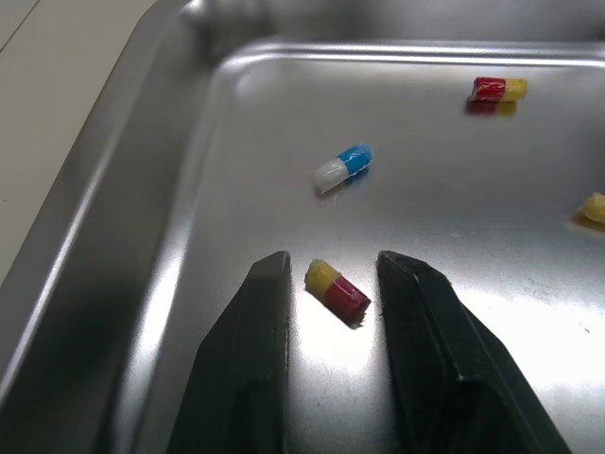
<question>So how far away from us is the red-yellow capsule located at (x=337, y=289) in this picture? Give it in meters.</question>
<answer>0.097 meters.</answer>
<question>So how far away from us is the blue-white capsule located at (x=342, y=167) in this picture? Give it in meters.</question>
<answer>0.115 meters.</answer>
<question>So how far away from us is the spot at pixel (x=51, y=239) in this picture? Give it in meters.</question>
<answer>0.085 meters.</answer>
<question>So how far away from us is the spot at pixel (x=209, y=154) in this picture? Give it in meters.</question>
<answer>0.127 meters.</answer>
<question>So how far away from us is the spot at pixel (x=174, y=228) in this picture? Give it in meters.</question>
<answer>0.110 meters.</answer>
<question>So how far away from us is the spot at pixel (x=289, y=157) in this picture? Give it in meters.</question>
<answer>0.128 meters.</answer>
